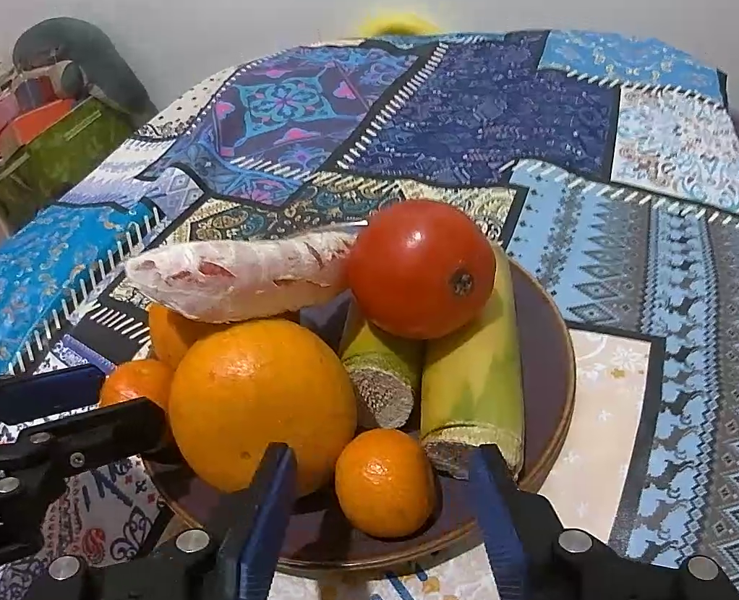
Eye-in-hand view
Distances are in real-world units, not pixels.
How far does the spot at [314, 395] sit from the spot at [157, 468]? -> Approximately 7.8cm.
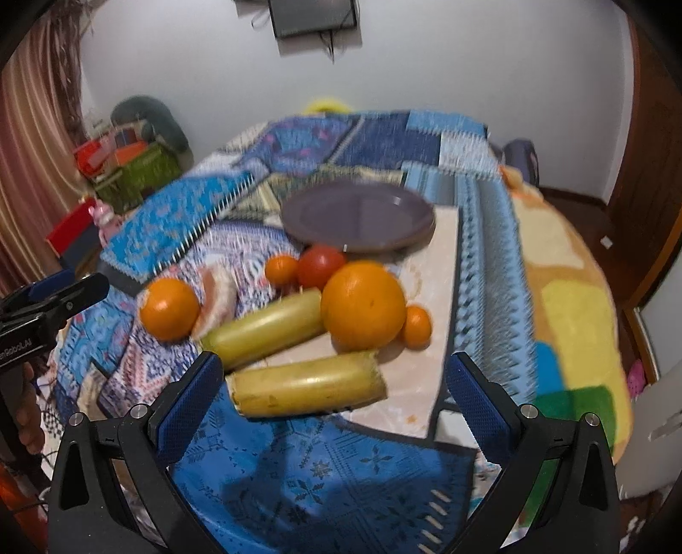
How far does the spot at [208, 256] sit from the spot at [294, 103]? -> Approximately 123.2cm.
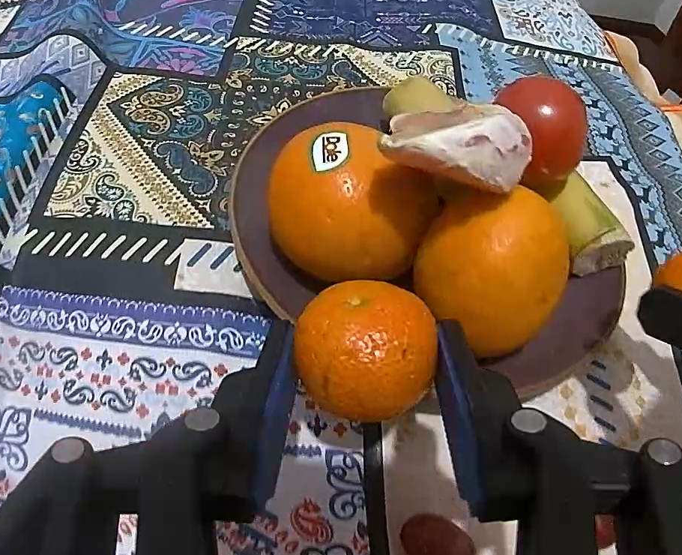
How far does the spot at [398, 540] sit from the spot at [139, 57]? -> Approximately 30.5cm.
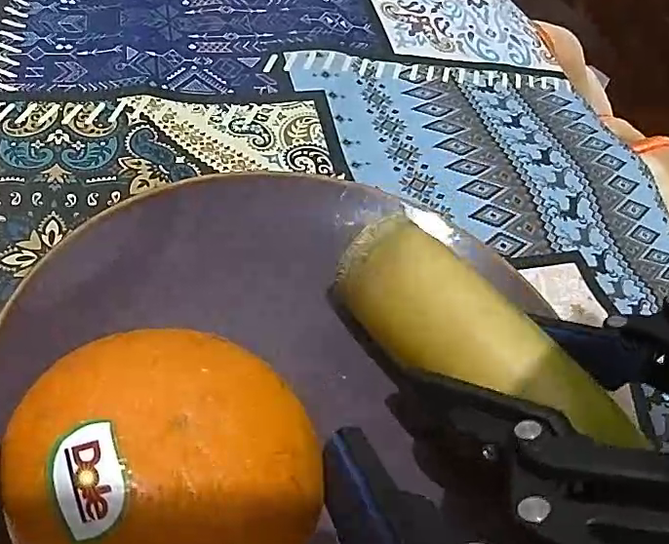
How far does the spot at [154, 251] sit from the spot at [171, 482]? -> Approximately 10.6cm.
